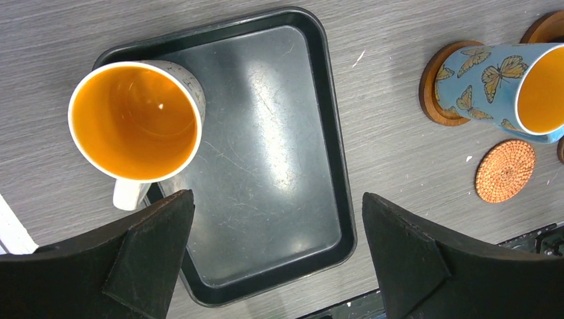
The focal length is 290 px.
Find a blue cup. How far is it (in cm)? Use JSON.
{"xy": [482, 73], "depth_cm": 29.5}
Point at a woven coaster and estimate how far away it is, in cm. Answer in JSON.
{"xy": [506, 167], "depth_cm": 44.9}
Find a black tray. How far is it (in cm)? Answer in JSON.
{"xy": [273, 234], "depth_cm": 40.2}
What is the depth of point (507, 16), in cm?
36.7
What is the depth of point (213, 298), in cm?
39.8
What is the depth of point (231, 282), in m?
0.413
